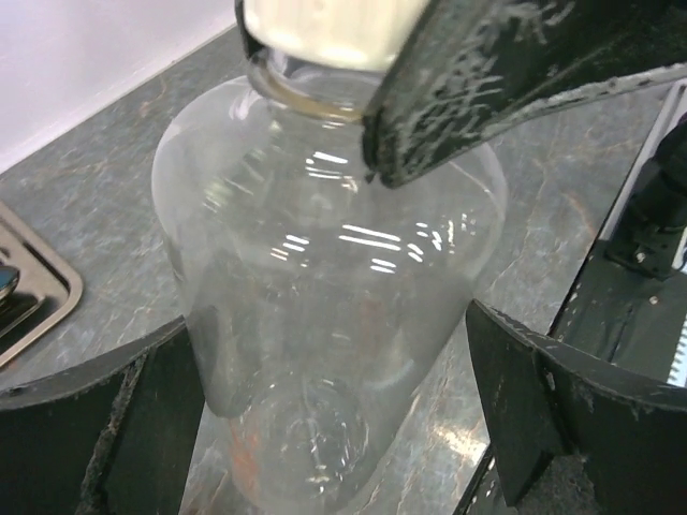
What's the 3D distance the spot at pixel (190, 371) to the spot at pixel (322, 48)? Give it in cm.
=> 9.6 centimetres.
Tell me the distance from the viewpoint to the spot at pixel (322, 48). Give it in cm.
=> 5.5 centimetres.
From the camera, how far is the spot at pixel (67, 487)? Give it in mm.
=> 68 millimetres.
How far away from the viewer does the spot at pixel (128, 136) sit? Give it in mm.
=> 616 millimetres.
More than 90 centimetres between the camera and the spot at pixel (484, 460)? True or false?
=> False.
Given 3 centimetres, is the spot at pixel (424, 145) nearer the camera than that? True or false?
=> False.
